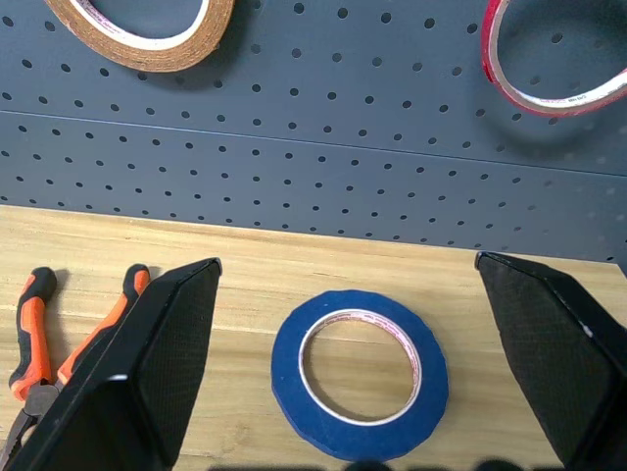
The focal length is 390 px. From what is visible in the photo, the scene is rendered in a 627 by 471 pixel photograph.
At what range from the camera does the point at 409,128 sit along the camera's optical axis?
257mm

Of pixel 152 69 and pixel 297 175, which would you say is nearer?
pixel 152 69

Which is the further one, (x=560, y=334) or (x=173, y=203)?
(x=173, y=203)

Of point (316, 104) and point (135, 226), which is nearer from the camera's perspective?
point (316, 104)

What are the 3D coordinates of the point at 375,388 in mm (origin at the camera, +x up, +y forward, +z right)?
(-94, 237, 41)

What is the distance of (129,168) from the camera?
30.0 centimetres

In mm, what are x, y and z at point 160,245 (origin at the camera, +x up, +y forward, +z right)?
(-9, 313, -120)

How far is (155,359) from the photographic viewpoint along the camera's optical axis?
0.065 metres

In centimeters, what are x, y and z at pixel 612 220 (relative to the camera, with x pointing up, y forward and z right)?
(1.2, 30.3, 24.1)

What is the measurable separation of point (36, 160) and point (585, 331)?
35.9 centimetres

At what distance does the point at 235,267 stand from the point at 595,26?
267mm

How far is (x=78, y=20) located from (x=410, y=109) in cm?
19.6

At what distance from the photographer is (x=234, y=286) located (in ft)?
0.942

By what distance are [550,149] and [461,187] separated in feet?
0.201

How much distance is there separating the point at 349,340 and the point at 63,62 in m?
0.256

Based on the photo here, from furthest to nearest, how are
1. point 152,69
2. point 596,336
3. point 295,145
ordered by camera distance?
point 295,145 > point 152,69 > point 596,336

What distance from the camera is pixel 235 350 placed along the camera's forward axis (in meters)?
0.250

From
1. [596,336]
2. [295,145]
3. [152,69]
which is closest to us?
[596,336]

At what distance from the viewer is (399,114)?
25.0cm

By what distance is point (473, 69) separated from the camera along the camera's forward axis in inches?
8.84

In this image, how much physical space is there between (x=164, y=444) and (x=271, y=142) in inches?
9.01

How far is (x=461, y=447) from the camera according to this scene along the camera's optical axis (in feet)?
0.718

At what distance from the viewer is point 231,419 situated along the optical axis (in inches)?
8.67
